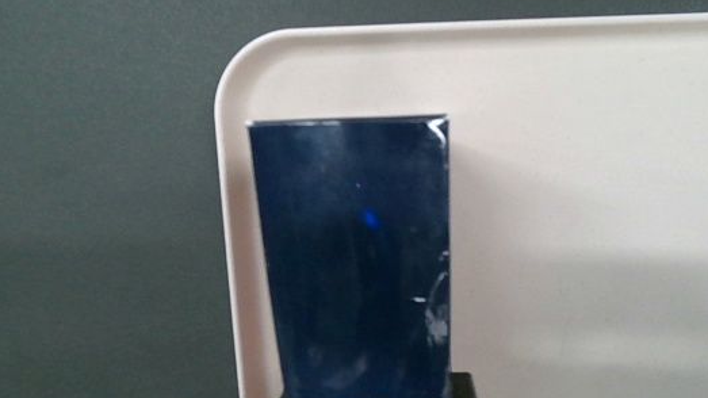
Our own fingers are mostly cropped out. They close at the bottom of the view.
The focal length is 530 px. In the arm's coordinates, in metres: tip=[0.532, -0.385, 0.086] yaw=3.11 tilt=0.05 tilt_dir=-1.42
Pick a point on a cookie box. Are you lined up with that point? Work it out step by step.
Cookie box: at (349, 270)
Where the gripper would land: (374, 390)
Offset right in the picture ≈ -0.001 m
Offset up in the picture ≈ 0.049 m
Picture right, in the arm's axes = (cos(yaw), sin(yaw)) = (cos(3.11), sin(3.11)) = (-1.000, 0.032)
Picture up, in the arm's axes = (-sin(yaw), cos(yaw)) = (-0.032, -1.000)
Move = offset right * picture right + offset up * picture up = -0.001 * (-1.000, 0.032) + 0.049 * (-0.032, -1.000) = (-0.001, -0.049) m
Goal = tip + move = (0.532, -0.385) + (-0.001, -0.049) = (0.531, -0.434) m
Distance to move = sqrt((-0.001)^2 + (-0.049)^2) = 0.049 m
Lined up (within 0.02 m)? 0.049 >= 0.02, so no
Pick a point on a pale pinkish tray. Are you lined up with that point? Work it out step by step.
Pale pinkish tray: at (627, 229)
Where the gripper would land: (374, 390)
Offset right in the picture ≈ 0.102 m
Offset up in the picture ≈ 0.042 m
Picture right, in the arm's axes = (cos(yaw), sin(yaw)) = (cos(3.11), sin(3.11)) = (-1.000, 0.032)
Picture up, in the arm's axes = (-sin(yaw), cos(yaw)) = (-0.032, -1.000)
Move = offset right * picture right + offset up * picture up = 0.102 * (-1.000, 0.032) + 0.042 * (-0.032, -1.000) = (-0.103, -0.039) m
Goal = tip + move = (0.532, -0.385) + (-0.103, -0.039) = (0.429, -0.424) m
Distance to move = sqrt((-0.103)^2 + (-0.039)^2) = 0.110 m
Lined up (within 0.02 m)? 0.110 >= 0.02, so no
